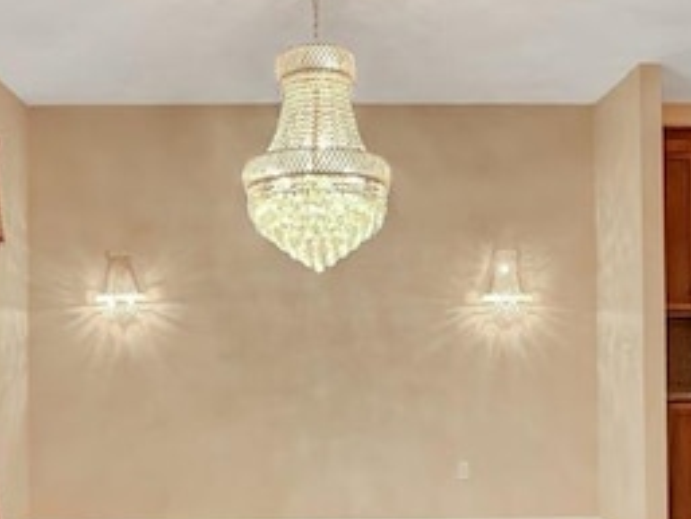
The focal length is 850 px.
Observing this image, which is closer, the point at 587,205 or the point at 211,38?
the point at 211,38

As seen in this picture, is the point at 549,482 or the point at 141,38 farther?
the point at 549,482

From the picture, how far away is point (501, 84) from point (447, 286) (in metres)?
1.33

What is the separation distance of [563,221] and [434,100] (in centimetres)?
120

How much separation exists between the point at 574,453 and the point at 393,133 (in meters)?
2.48

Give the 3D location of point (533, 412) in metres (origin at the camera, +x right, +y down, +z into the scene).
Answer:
(1.26, 1.05, 5.71)

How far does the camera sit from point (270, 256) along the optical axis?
5.75 metres

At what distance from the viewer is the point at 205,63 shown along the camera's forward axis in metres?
5.03

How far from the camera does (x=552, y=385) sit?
574cm

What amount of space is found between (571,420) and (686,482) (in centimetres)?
82

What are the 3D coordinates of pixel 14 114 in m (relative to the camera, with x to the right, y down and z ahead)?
(-2.15, -0.93, 5.59)

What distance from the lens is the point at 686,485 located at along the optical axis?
5237 mm

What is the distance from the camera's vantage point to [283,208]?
323cm

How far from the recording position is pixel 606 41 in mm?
4832

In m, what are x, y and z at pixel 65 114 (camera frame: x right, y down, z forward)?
(-1.90, -0.96, 5.84)

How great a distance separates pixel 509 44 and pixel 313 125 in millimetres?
1981

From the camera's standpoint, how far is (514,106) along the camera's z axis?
5963mm

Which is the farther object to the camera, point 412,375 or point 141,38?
point 412,375

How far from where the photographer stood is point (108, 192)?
19.0 feet

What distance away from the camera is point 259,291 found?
226 inches

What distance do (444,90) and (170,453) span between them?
2985 mm
